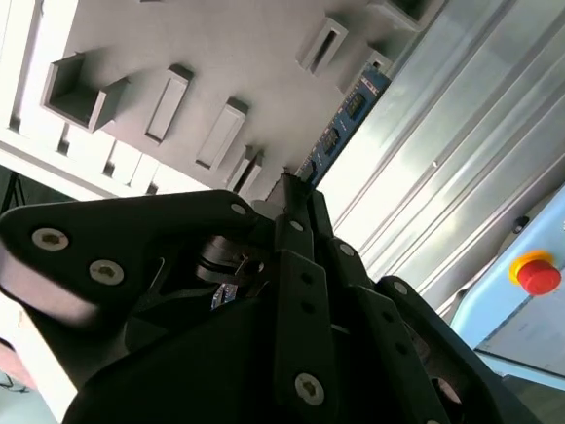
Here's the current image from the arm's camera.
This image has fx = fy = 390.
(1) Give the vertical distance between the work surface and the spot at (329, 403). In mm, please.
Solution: 259 mm.
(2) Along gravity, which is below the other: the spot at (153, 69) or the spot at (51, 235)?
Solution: The spot at (153, 69).
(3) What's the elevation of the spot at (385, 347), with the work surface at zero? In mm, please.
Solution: 243 mm.
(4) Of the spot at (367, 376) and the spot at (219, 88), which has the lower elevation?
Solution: The spot at (219, 88).
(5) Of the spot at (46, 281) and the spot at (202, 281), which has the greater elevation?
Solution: The spot at (46, 281).
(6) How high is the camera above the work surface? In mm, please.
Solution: 299 mm.
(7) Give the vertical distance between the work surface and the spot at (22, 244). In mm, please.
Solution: 241 mm.
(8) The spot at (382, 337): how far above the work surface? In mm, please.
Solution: 239 mm.
